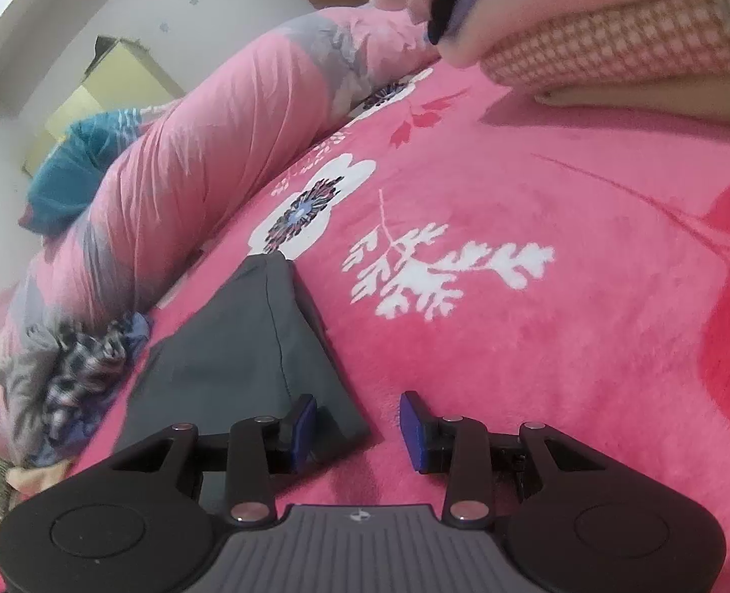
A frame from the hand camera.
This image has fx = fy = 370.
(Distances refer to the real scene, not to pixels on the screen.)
(1) Distance from pixel (416, 273) to pixel (264, 223)? Use a full sentence.
Solution: The segment joining pixel (264, 223) and pixel (416, 273) has a length of 396 mm.
(2) How much distance separates the camera from pixel (595, 249)? Use a full sentence.
Solution: The picture puts pixel (595, 249) at a depth of 137 mm.
(3) What's the depth to pixel (244, 30)? Use a full sentence.
Solution: Pixel (244, 30) lies at roughly 1834 mm from the camera.
(4) Along the viewing direction, how far away is pixel (116, 135)? Use a full sentence.
Solution: The picture puts pixel (116, 135) at a depth of 742 mm.
